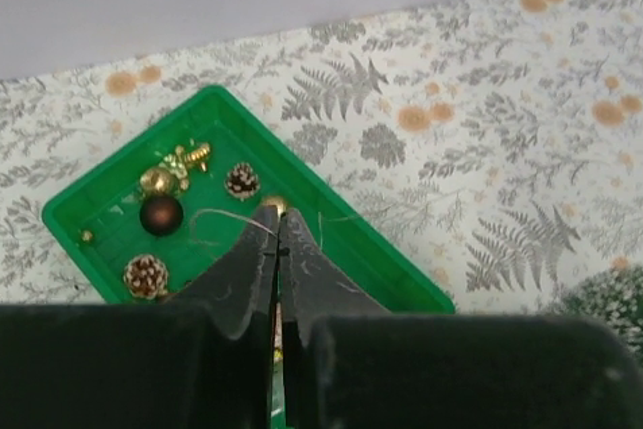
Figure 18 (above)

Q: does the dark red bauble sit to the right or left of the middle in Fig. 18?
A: left
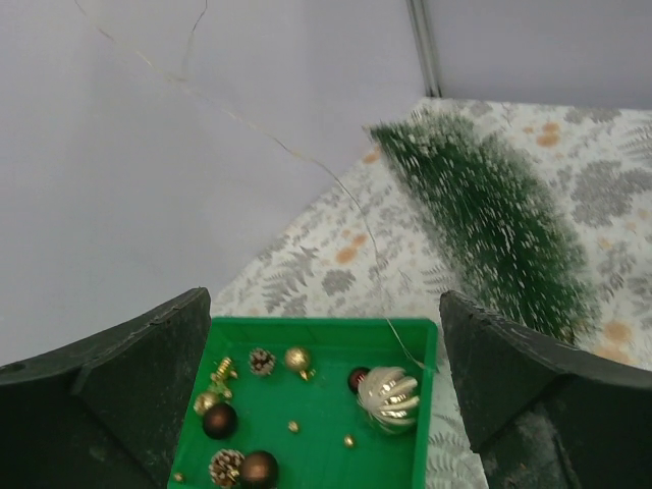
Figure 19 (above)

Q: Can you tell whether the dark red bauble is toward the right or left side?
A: left
